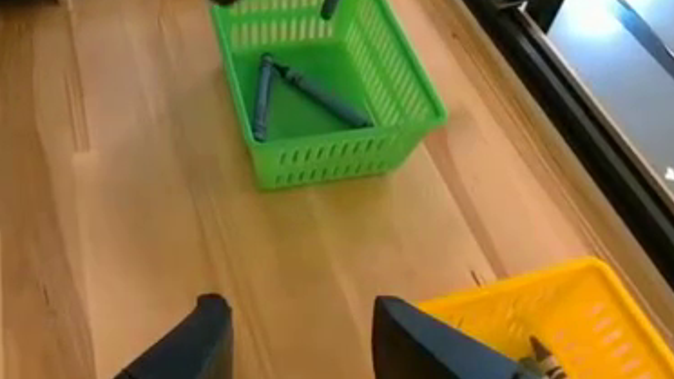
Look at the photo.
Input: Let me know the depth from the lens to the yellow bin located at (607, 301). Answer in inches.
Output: 11.3 inches
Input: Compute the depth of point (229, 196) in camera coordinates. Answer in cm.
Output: 34.9 centimeters
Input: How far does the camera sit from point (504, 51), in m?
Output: 0.466 meters
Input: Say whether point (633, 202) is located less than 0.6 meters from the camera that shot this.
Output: yes
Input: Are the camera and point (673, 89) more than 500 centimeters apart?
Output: no
